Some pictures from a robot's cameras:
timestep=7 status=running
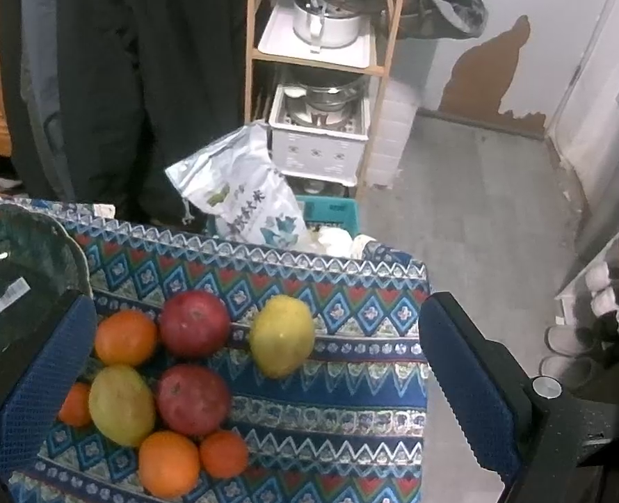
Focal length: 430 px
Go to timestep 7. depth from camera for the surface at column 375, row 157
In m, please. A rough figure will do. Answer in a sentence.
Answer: The camera is separated from the surface at column 375, row 157 by 1.45 m.
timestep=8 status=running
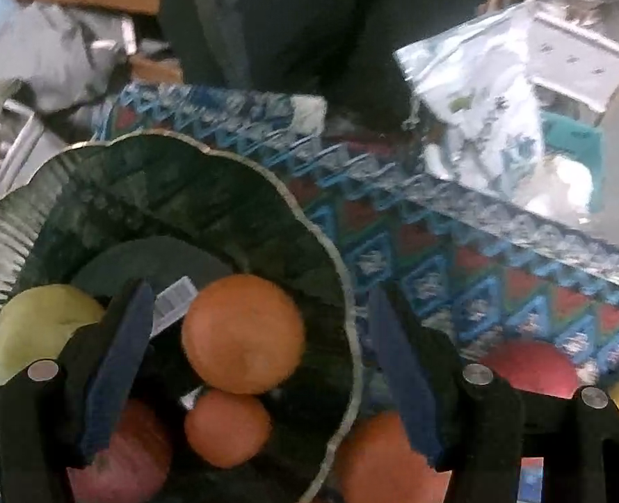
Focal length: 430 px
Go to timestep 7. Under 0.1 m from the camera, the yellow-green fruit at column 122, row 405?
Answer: No
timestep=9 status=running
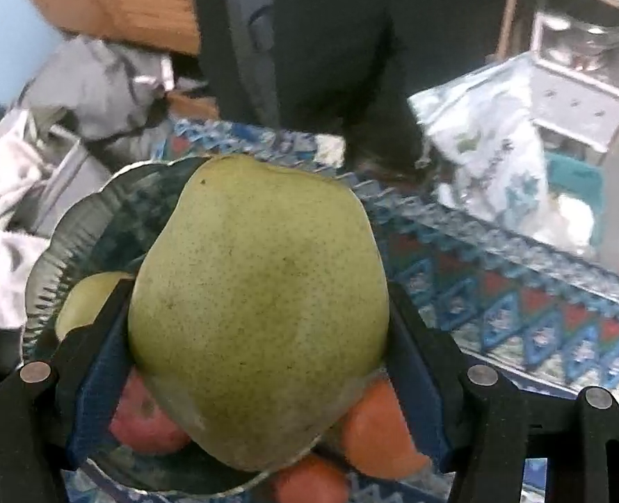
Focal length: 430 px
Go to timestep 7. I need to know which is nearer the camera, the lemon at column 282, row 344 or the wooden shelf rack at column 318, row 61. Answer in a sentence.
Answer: When the lemon at column 282, row 344 and the wooden shelf rack at column 318, row 61 are compared by distance to the camera, the closer is the lemon.
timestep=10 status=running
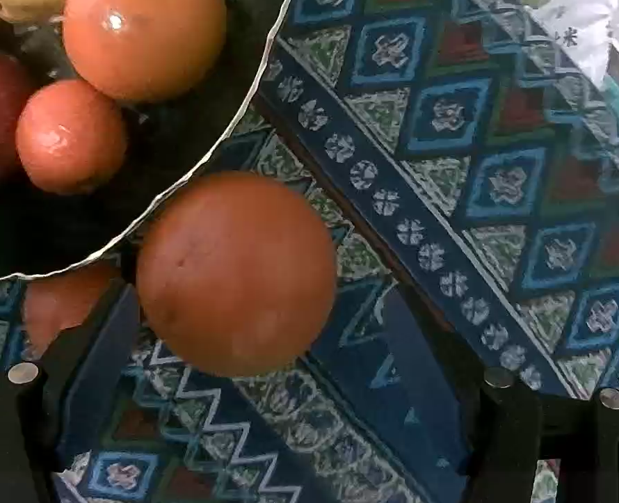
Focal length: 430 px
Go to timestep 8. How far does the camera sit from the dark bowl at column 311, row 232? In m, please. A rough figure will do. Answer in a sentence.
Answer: From the lens, the dark bowl at column 311, row 232 is about 0.22 m away.
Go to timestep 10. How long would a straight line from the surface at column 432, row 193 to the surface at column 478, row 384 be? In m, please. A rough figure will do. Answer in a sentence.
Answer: The Euclidean distance from the surface at column 432, row 193 to the surface at column 478, row 384 measures 0.10 m.
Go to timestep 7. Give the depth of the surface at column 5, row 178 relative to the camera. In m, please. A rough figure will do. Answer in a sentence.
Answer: The distance from the camera to the surface at column 5, row 178 is 1.14 m.
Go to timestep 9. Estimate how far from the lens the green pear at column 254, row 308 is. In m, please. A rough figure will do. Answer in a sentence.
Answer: Along the camera's viewing axis, the green pear at column 254, row 308 is 0.09 m out.
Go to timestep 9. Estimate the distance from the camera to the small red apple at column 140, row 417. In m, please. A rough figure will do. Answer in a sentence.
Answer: The distance from the camera to the small red apple at column 140, row 417 is 0.25 m.
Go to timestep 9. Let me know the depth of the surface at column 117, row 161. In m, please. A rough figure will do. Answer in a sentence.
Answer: The z-distance from the camera to the surface at column 117, row 161 is 1.06 m.
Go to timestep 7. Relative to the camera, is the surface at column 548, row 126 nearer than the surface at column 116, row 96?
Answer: No
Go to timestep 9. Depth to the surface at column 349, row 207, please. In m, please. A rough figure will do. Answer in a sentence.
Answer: The camera is separated from the surface at column 349, row 207 by 0.10 m.
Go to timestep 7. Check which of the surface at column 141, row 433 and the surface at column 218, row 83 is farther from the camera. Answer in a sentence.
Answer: Between the surface at column 141, row 433 and the surface at column 218, row 83, the greater distance from the camera belongs to the surface at column 218, row 83.
